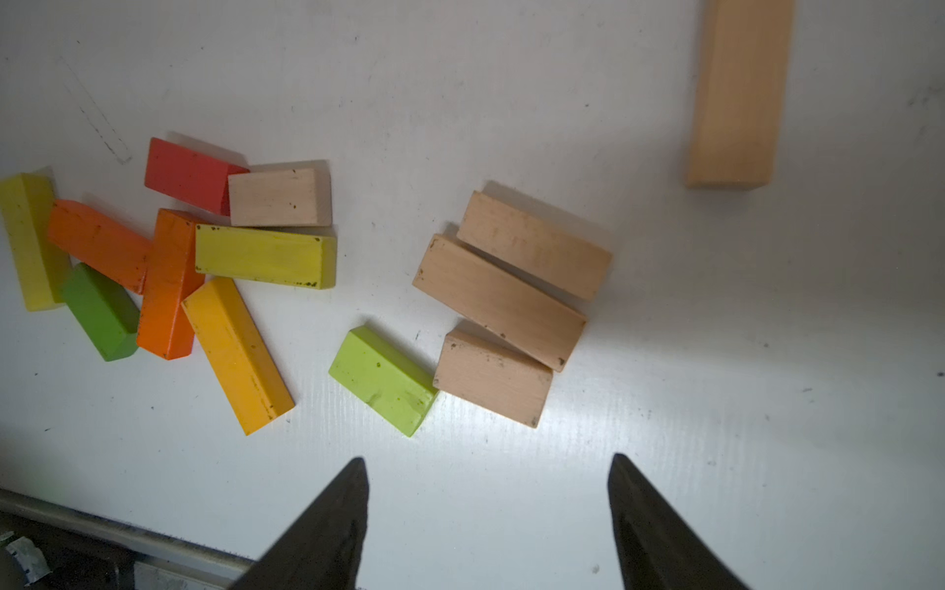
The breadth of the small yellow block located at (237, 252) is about 2.9 cm.
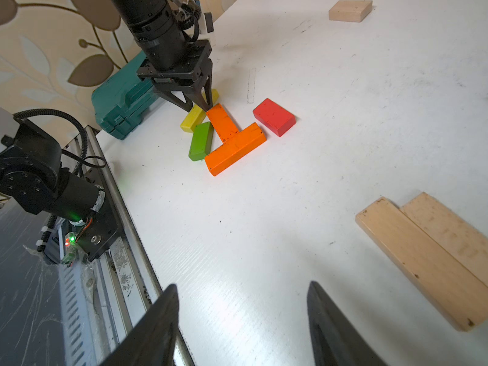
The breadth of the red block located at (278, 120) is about 3.4 cm.
